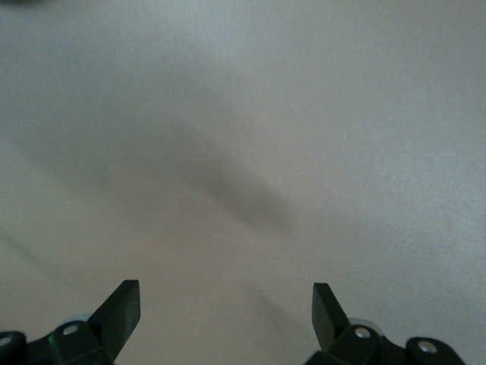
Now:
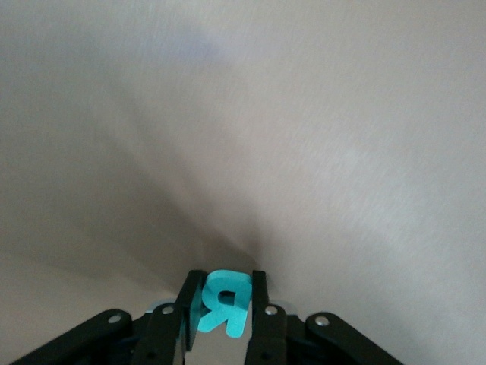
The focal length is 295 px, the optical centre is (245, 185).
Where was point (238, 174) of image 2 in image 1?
[355, 294]
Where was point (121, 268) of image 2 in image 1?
[289, 349]
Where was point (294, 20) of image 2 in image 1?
[381, 209]
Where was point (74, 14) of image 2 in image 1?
[256, 219]
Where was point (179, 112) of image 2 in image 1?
[317, 263]
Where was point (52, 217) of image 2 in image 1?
[248, 323]
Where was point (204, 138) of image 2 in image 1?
[333, 276]
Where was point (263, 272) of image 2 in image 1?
on the gripper
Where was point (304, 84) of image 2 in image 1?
[391, 242]
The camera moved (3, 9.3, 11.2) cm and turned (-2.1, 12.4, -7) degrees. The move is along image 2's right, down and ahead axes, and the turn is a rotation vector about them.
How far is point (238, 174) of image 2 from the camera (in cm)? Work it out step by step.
In image 1: (355, 294)
Lens distortion: small
Corrected for the turn = (355, 294) rotated by (2.1, -12.4, 7) degrees = (274, 285)
Parallax in y = 285 - 174 = 111 px
Pixels from centre = 285 - 185 = 100 px
Depth = (focal length * move down - pixels from centre * move ahead) / parallax = (295 * 9.3 - 100 * 11.2) / 111 = (2743.5 - 1120) / 111 = 1623.5 / 111 = 14.6 cm
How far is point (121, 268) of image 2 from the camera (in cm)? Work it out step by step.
In image 1: (289, 349)
Lens distortion: small
Corrected for the turn = (289, 349) rotated by (2.1, -12.4, 7) degrees = (205, 335)
Parallax in x = 205 - 121 = 84 px
Pixels from centre = 205 - 245 = -40 px
Depth = (focal length * move right - pixels from centre * move ahead) / parallax = (295 * 3 - (-40) * 11.2) / 84 = (885 - (-448)) / 84 = 1333 / 84 = 15.9 cm
